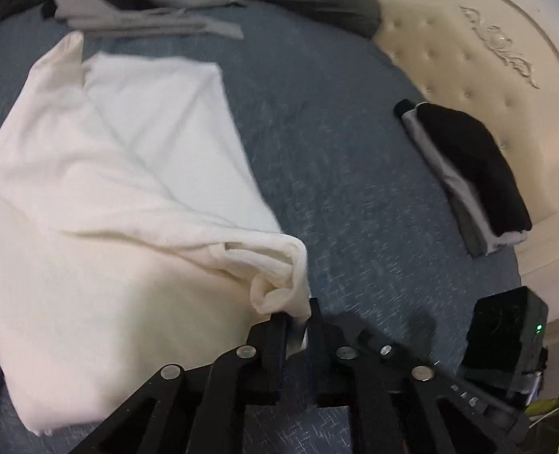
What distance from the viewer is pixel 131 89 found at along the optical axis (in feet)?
0.635

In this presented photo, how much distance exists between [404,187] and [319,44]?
1.415 ft

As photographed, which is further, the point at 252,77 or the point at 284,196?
the point at 252,77

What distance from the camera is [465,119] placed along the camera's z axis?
14.21 inches

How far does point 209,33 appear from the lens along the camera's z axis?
0.319 m

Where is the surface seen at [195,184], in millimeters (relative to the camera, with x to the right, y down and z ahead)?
(-68, -34, 190)

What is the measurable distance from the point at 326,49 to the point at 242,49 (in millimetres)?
266

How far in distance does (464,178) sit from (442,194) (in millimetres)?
57

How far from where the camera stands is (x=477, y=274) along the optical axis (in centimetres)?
33.6

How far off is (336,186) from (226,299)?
18.9 centimetres

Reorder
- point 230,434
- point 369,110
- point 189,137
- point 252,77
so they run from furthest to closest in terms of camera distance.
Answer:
point 369,110, point 252,77, point 189,137, point 230,434

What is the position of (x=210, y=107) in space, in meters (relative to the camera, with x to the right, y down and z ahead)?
(-0.073, -0.124, 0.229)

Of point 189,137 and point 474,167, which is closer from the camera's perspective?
point 189,137

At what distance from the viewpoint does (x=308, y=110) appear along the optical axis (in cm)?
32.2

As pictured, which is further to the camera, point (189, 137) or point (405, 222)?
point (405, 222)

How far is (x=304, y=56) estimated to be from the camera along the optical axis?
0.413 metres

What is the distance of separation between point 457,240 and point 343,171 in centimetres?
25.2

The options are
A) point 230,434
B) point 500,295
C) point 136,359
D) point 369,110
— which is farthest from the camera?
point 369,110

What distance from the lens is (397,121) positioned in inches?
17.66

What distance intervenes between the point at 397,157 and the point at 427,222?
12.5 cm

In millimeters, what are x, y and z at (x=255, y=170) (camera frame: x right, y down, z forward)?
(-23, -54, 232)

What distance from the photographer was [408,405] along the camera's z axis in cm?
5.1

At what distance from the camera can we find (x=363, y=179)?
0.305 m
